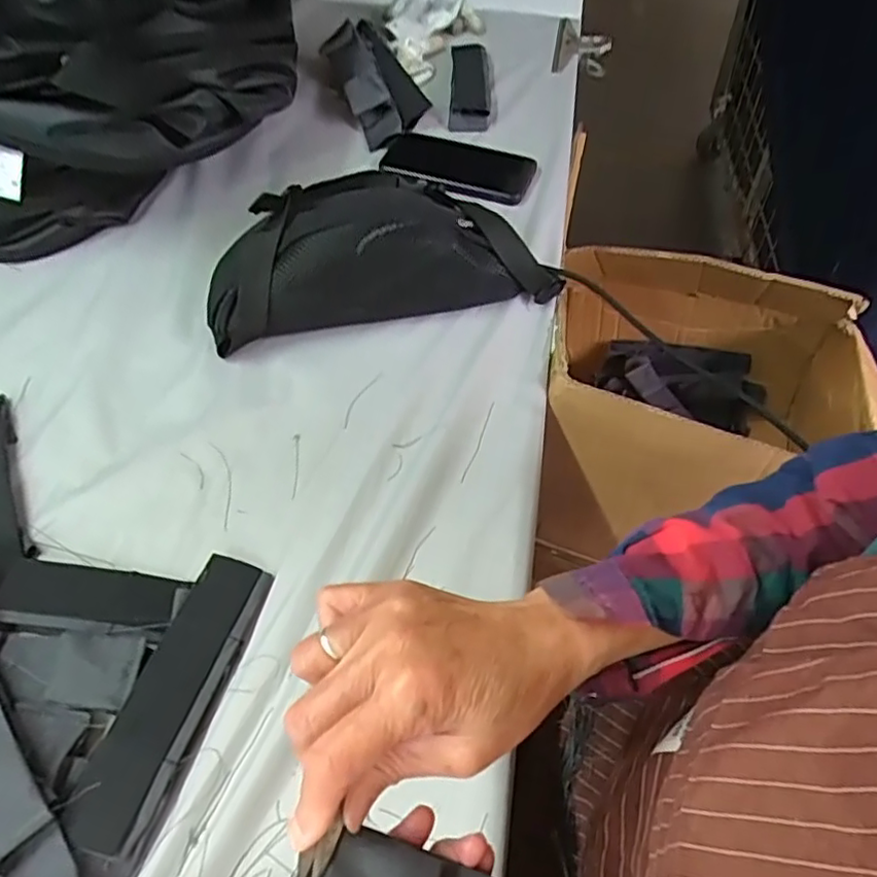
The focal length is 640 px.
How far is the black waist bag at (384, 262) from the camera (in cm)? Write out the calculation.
Endpoints: (209, 325), (553, 268)
Actual size: about 31.7 cm
Size in pixels = sqrt((553 - 209)^2 + (325 - 268)^2) = 349 px
Depth = focal length * actual size / size in pixels = 640 * 31.7 / 349 = 58.1 cm
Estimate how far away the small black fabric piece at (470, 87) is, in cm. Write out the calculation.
Endpoints: (473, 43), (469, 131)
Actual size: about 10.2 cm
Size in pixels = sqrt((473 - 469)^2 + (131 - 43)^2) = 88 px
Depth = focal length * actual size / size in pixels = 640 * 10.2 / 88 = 74.2 cm
